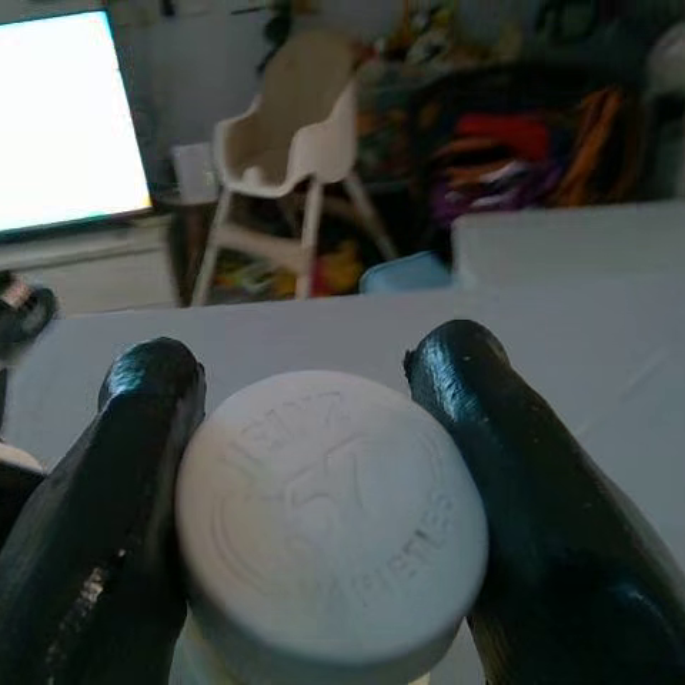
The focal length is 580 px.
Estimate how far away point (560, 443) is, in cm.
6.7
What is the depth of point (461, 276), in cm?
96.2
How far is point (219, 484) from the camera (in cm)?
7.1
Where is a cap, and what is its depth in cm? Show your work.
Location: (331, 521)
Edge pixels: (177, 528), (487, 528)
Apparent span = 487 - 177 = 310 px
Real span ≈ 3.6 cm
Depth = focal length * real span / apparent span = 580 * 3.6 / 310 = 6.7 cm
